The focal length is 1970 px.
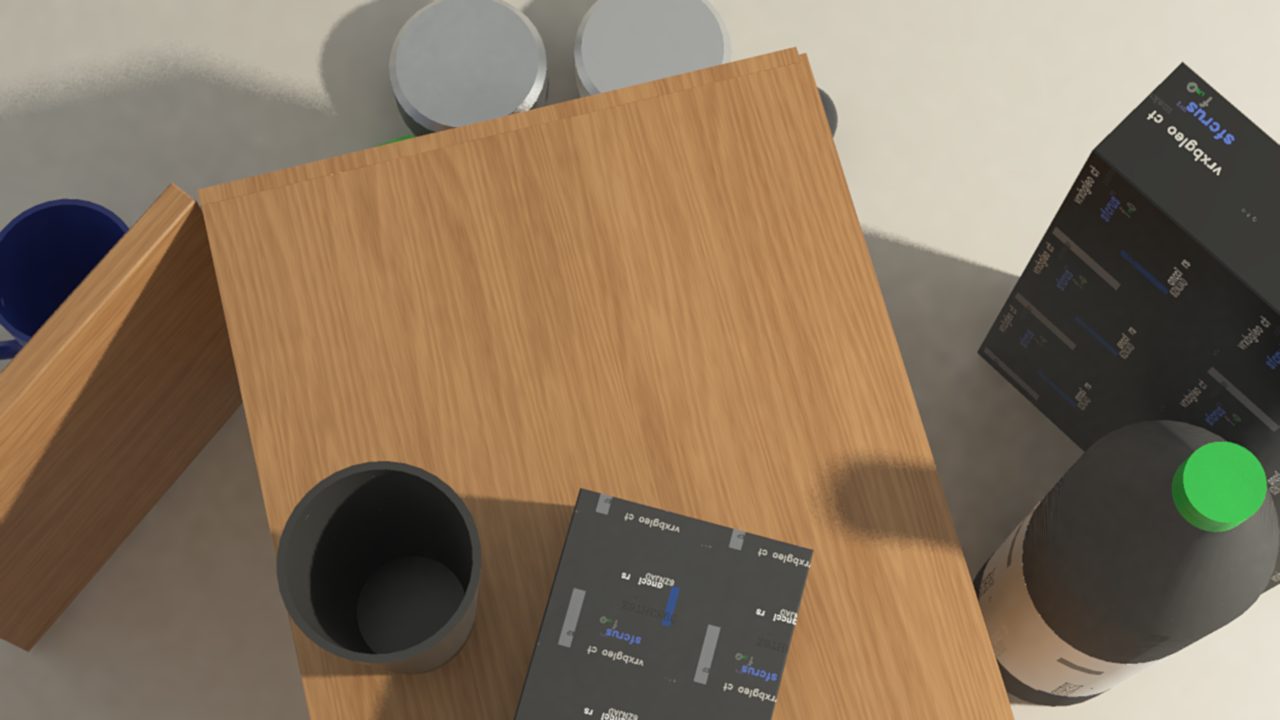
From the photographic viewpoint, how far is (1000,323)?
99.3 cm

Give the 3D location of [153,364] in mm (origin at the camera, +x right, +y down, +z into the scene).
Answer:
(-223, 2, 905)

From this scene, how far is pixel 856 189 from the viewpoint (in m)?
1.076

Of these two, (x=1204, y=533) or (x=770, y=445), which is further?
(x=770, y=445)

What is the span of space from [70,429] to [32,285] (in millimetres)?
160

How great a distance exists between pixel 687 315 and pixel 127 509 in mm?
341

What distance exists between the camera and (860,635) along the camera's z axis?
2.561ft

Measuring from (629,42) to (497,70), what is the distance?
0.239ft

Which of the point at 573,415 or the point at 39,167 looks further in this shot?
the point at 39,167

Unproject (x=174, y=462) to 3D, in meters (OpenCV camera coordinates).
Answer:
(-0.238, 0.052, 1.007)

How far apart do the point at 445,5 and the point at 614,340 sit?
0.327 meters

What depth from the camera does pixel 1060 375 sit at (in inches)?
38.64

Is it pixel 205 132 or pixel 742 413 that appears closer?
pixel 742 413

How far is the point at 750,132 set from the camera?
84.2 centimetres

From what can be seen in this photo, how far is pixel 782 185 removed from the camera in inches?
32.89

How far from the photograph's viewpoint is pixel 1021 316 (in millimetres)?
965

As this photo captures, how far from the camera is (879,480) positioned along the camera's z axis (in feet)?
2.620
